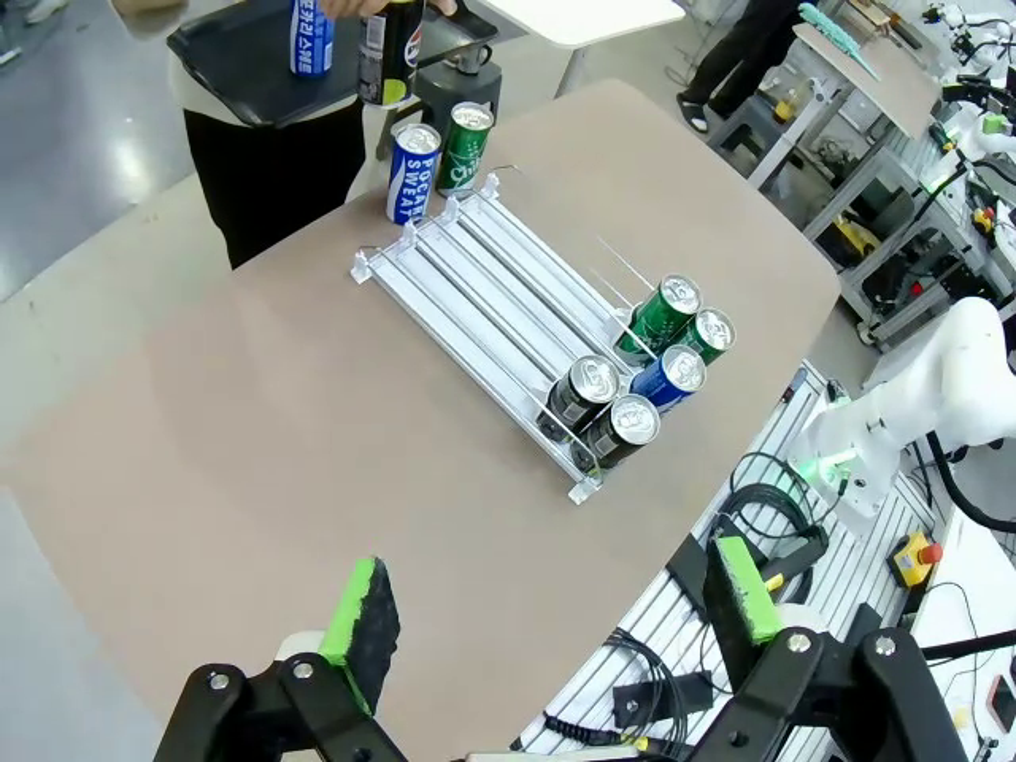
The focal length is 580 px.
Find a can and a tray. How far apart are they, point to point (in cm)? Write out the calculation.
Can: pixel (591, 384), depth: about 54.0 cm
Tray: pixel (234, 48), depth: about 56.2 cm
Offset in the image plane: about 58.4 cm
Depth offset = 56.2 - 54.0 = 2.2 cm
Straight-line distance = sqrt(offset in the image plane^2 + depth offset^2) = sqrt(58.4^2 + 2.2^2) = 58.4 cm
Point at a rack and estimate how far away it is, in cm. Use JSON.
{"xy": [473, 277], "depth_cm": 70.3}
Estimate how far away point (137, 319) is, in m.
1.47
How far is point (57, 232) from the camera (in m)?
1.50
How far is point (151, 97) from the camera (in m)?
1.82
